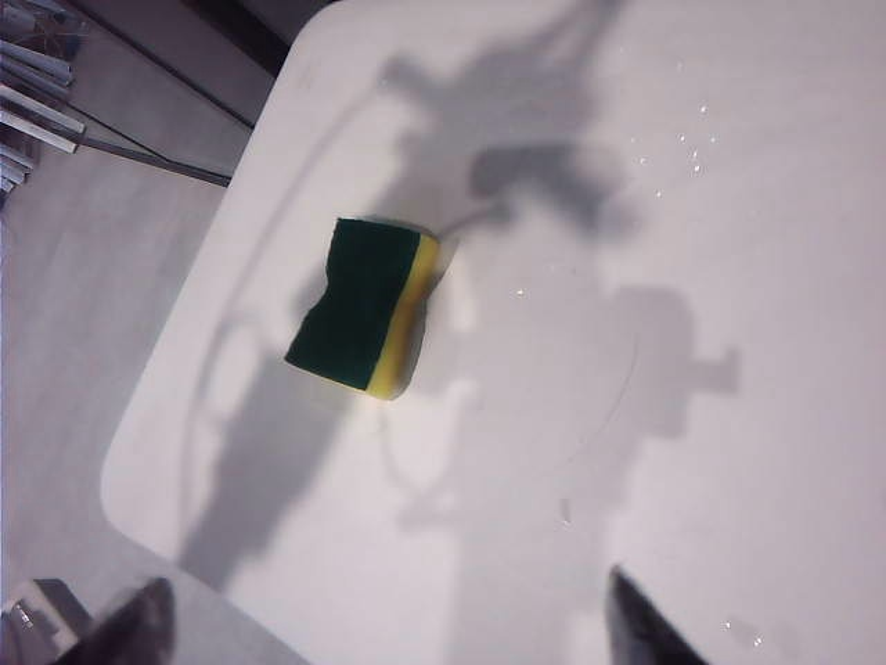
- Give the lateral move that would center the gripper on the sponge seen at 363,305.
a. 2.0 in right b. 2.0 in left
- b.
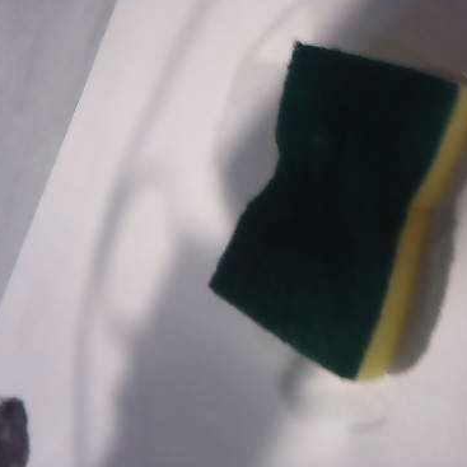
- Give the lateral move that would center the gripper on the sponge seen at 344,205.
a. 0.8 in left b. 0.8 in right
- b.
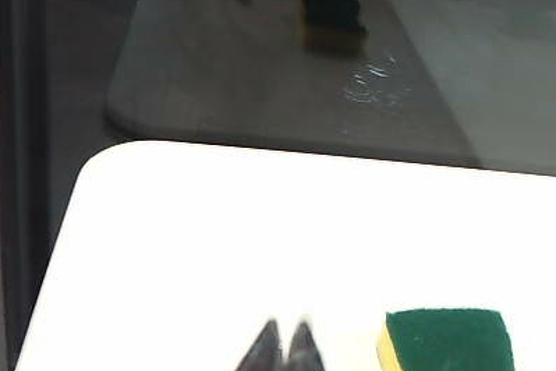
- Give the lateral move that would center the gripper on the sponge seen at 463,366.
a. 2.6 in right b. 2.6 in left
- a.
